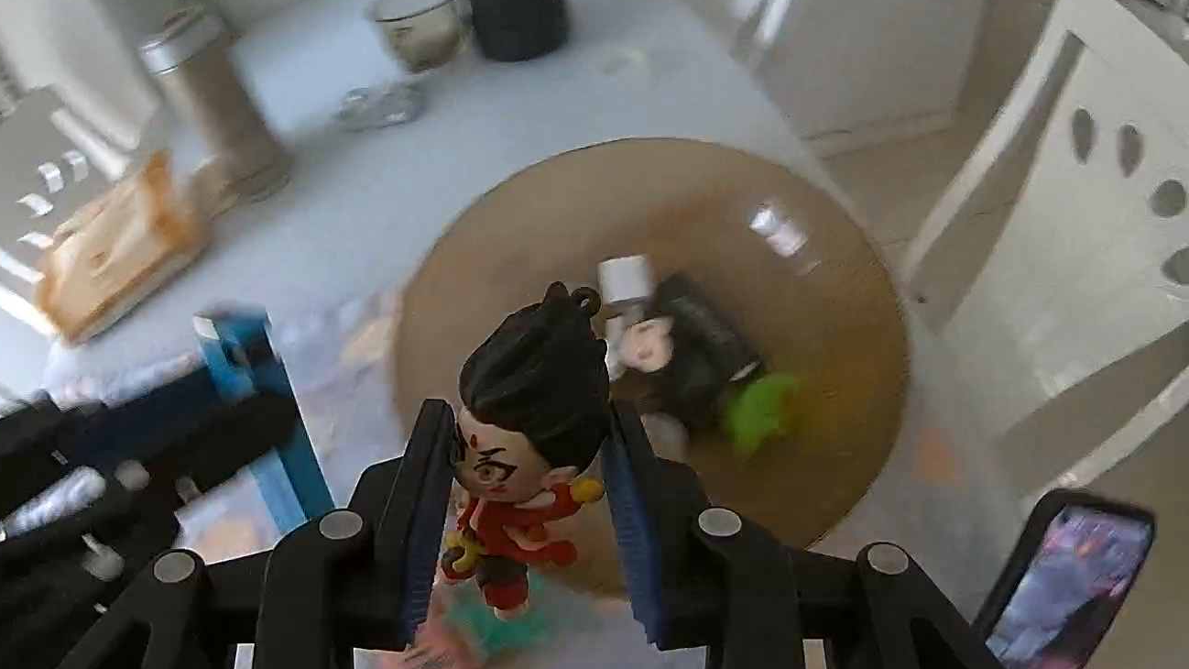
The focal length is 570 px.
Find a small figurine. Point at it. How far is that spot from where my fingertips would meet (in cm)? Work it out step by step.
Where the fingertips would meet: pixel (526, 426), depth ≈ 12.9 cm
Small figurine: pixel (532, 422), depth ≈ 10.2 cm
Forward = object depth − fingertip depth = 10.2 − 12.9 = -2.7 cm
Right of the fingertips ≈ 0.1 cm
Down from the fingertips ≈ -0.9 cm
Total distance = √(forward² + right² + down²) = √((-2.7)² + 0.1² + (-0.9)²) = 2.8 cm
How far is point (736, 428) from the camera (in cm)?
27.7
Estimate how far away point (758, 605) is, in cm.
5.8
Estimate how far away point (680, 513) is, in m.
0.080
